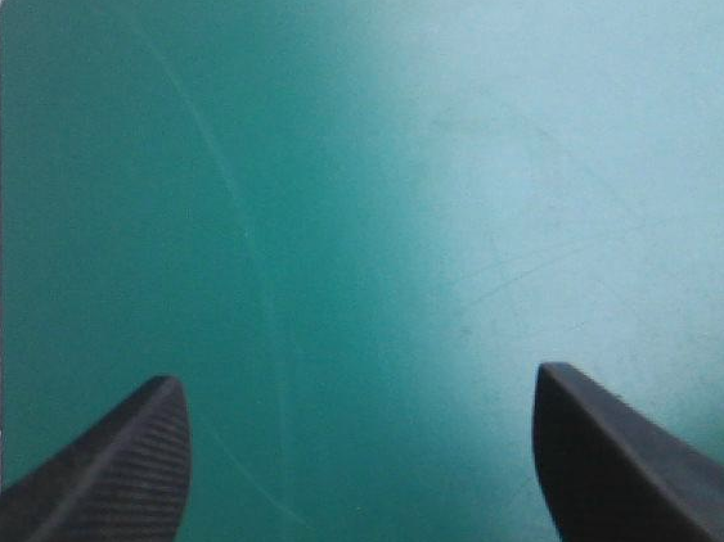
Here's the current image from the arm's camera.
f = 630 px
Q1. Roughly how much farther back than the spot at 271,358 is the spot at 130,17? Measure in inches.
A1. 3.1 inches.

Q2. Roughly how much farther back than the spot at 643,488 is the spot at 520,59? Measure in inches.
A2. 13.7 inches.

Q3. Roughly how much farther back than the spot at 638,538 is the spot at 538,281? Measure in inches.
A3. 12.1 inches.

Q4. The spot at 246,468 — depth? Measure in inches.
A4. 15.5 inches.

